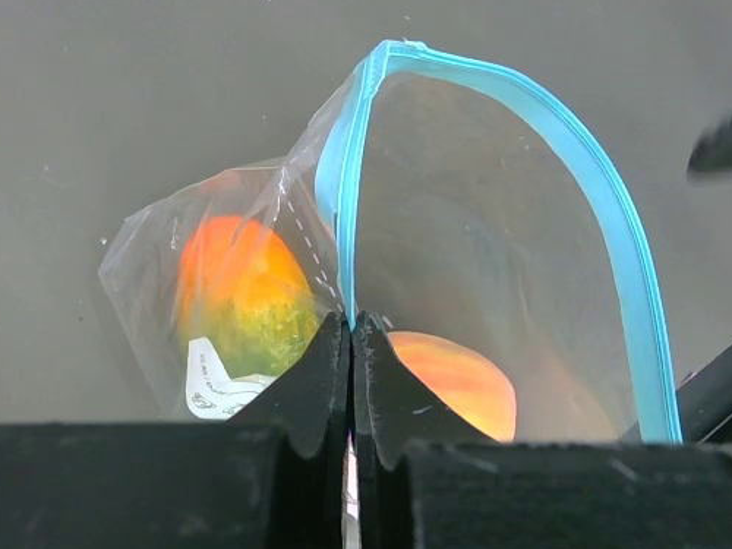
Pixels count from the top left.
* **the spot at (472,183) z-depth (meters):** 0.309
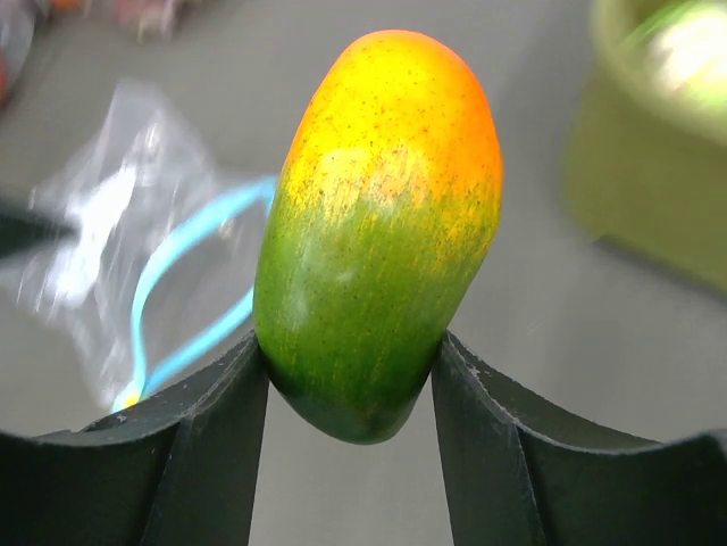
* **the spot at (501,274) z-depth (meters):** 0.354
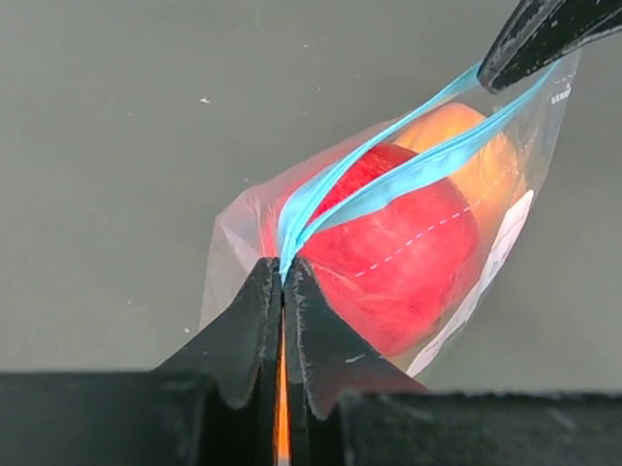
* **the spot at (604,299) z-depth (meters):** 0.306
